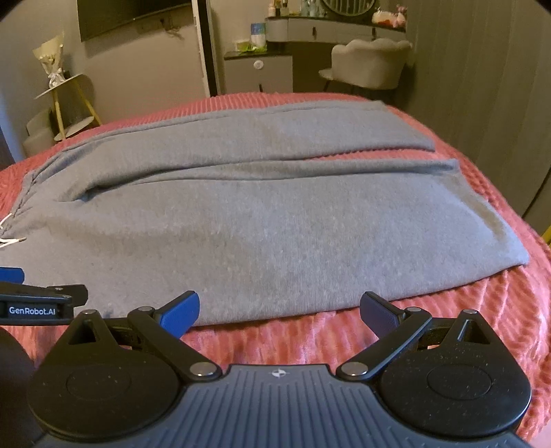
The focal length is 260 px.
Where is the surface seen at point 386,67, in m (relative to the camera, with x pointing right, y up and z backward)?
(0.600, 0.947, -1.143)

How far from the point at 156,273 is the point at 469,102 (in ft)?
4.700

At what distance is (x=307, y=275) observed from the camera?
0.243m

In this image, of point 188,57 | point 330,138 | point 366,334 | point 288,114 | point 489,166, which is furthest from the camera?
point 188,57

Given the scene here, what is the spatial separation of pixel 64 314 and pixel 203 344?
0.400 feet

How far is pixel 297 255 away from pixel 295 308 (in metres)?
0.061

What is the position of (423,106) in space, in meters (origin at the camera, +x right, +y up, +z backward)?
(0.882, 0.796, -1.273)

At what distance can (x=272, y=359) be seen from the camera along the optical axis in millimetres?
197

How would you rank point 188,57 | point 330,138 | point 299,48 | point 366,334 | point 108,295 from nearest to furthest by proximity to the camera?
point 366,334 < point 108,295 < point 330,138 < point 299,48 < point 188,57

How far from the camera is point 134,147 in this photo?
45.4cm

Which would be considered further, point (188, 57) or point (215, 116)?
point (188, 57)

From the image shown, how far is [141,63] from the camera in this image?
145.2 cm

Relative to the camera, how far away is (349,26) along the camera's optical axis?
3.822 ft

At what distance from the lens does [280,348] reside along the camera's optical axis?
20.3cm

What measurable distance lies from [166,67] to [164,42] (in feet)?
0.686

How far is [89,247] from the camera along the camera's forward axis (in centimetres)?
28.7

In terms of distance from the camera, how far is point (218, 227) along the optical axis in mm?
291

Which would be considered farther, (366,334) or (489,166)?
(489,166)

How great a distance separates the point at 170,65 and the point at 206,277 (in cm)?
197.3

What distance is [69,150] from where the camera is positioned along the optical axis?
0.480 meters

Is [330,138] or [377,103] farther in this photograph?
[377,103]

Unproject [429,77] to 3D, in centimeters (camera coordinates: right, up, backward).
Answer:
(88.1, 93.2, -112.8)

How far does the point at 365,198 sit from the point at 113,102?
2180mm
